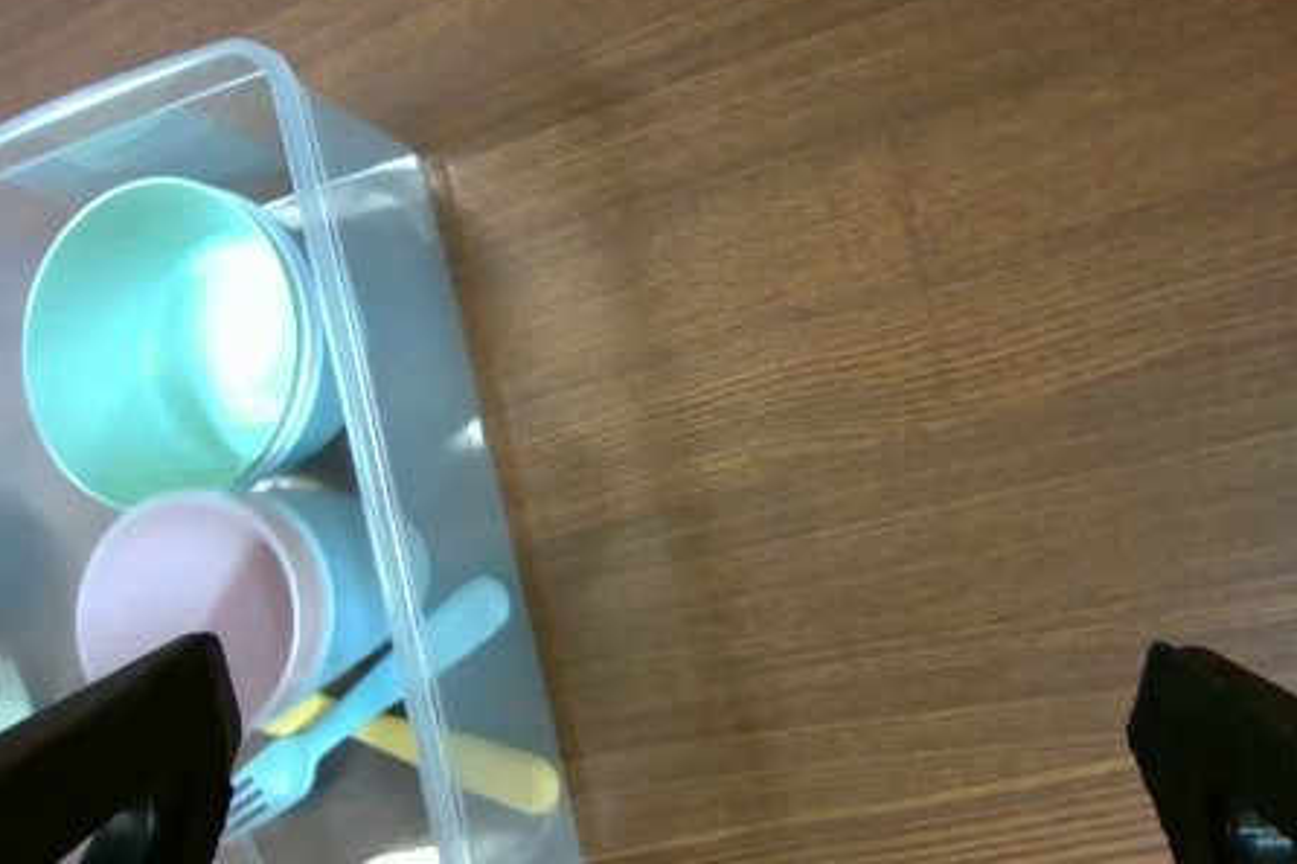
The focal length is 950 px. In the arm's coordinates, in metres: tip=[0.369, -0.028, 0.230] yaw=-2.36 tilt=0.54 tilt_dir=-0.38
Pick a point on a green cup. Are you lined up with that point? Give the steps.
Green cup: at (173, 336)
Going straight down, the gripper lands at: (870, 478)
Offset right in the image: about -0.278 m
Offset up in the image: about 0.051 m
Image right, in the arm's axes = (cos(yaw), sin(yaw)) = (cos(-2.36), sin(-2.36)) = (-0.710, -0.704)
Image up, in the arm's axes = (-sin(yaw), cos(yaw)) = (0.704, -0.710)
Move = offset right * image right + offset up * image up = -0.278 * (-0.710, -0.704) + 0.051 * (0.704, -0.710) = (0.233, 0.160) m
New position = tip + move = (0.369, -0.028) + (0.233, 0.160) = (0.602, 0.132) m
Distance to move = sqrt(0.233^2 + 0.160^2) = 0.283 m
Lined up (within 0.02 m)? 0.283 >= 0.02, so no
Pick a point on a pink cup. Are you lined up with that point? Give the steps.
Pink cup: at (242, 568)
Going straight down, the gripper lands at: (870, 478)
Offset right in the image: about -0.167 m
Offset up in the image: about -0.022 m
Image right, in the arm's axes = (cos(yaw), sin(yaw)) = (cos(-2.36), sin(-2.36)) = (-0.710, -0.704)
Image up, in the arm's axes = (-sin(yaw), cos(yaw)) = (0.704, -0.710)
Move = offset right * image right + offset up * image up = -0.167 * (-0.710, -0.704) + (-0.022) * (0.704, -0.710) = (0.103, 0.133) m
New position = tip + move = (0.369, -0.028) + (0.103, 0.133) = (0.472, 0.105) m
Distance to move = sqrt(0.103^2 + 0.133^2) = 0.168 m
Lined up (within 0.02 m)? 0.168 >= 0.02, so no
